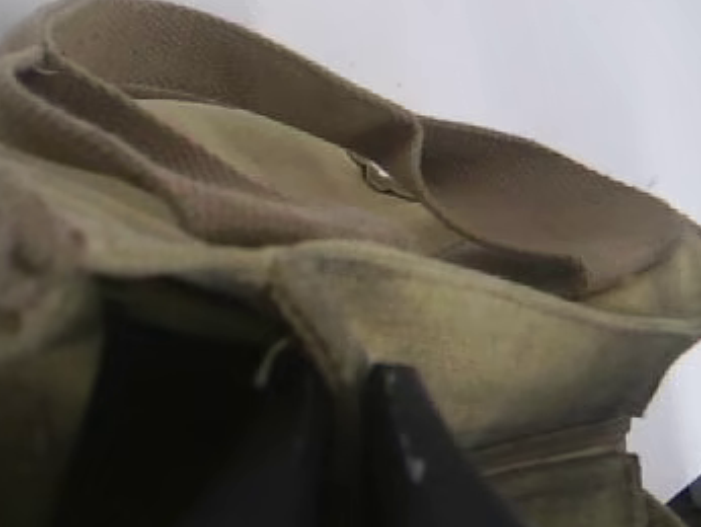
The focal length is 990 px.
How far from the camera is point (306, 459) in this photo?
95 mm

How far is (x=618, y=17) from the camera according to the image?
541mm

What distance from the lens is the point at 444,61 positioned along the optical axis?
446mm

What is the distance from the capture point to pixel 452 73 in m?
0.450

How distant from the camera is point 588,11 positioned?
20.55 inches

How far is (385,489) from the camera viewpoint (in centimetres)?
9.4

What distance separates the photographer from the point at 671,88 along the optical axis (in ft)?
1.905

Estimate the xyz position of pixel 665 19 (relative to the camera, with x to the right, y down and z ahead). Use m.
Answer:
(0.182, -0.142, 0.574)

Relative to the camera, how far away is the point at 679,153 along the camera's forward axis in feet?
1.926

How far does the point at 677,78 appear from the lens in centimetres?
58.4

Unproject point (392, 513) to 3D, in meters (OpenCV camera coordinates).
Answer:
(0.004, 0.022, 0.089)

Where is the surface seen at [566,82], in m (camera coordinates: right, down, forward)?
(0.111, -0.093, 0.510)
